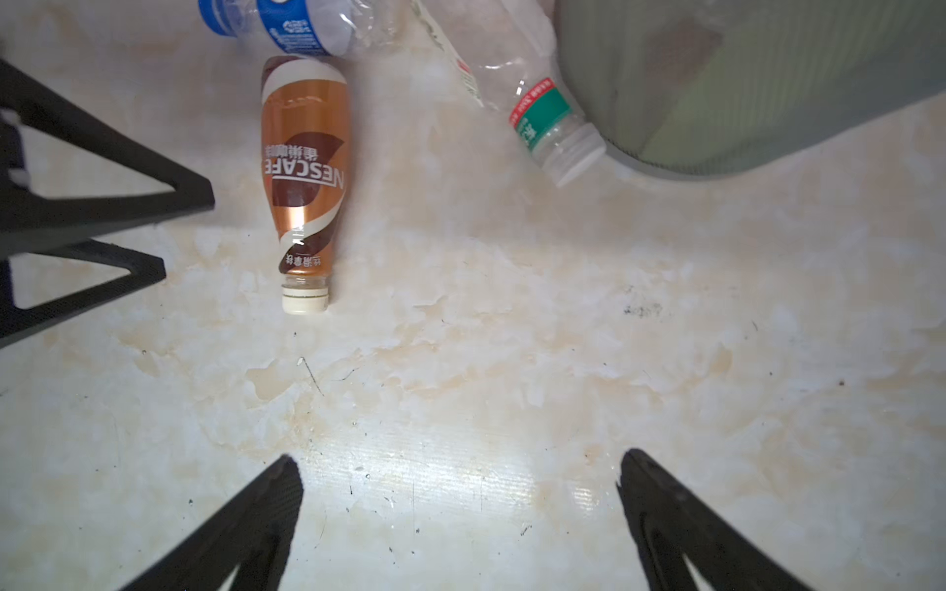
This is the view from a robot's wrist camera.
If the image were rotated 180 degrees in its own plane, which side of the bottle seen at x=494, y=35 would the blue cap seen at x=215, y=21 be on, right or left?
Right.
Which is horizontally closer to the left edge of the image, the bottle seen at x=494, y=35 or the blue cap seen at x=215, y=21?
The blue cap.
